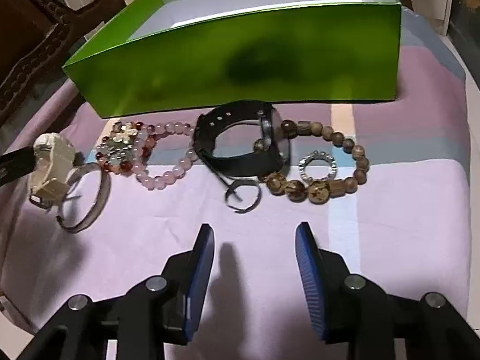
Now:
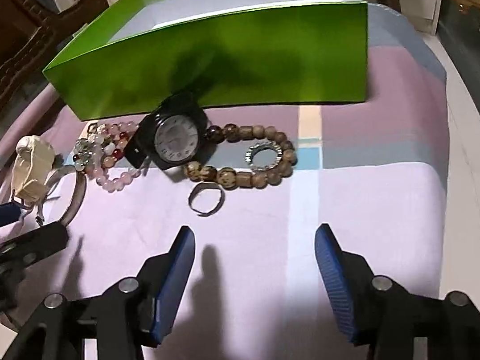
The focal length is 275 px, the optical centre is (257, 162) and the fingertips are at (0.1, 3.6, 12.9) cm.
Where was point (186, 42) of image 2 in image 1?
[210, 40]
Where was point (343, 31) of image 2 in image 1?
[373, 31]
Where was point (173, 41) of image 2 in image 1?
[196, 39]
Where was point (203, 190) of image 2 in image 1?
[239, 187]
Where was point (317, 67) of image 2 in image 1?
[346, 66]
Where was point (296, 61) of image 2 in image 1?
[322, 60]
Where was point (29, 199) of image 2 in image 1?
[48, 198]
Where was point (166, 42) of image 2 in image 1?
[189, 39]
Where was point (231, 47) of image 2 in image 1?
[257, 45]
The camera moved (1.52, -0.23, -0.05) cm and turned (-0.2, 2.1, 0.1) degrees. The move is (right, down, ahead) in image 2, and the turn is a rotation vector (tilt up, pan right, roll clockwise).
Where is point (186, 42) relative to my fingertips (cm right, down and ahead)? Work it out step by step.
Same point in image 1: (210, 40)
Lens distortion: too large to triangulate
Depth ≈ 15.7 cm
Right of the camera ≈ -4.5 cm
Down from the camera ≈ -7.5 cm
Offset = (right, down, depth) − fingertips = (-4.5, -7.5, 15.7) − (0.1, 3.6, 12.9) = (-4.6, -11.1, 2.8) cm
Between the fingers? no
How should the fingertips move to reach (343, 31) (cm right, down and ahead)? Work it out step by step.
Same point in image 1: (373, 31)
Lens distortion: too large to triangulate
Depth ≈ 13.5 cm
Right of the camera ≈ 4.8 cm
Down from the camera ≈ -7.3 cm
Offset = (right, down, depth) − fingertips = (4.8, -7.3, 13.5) − (0.1, 3.6, 12.9) = (4.7, -10.9, 0.6) cm
Between the fingers? no
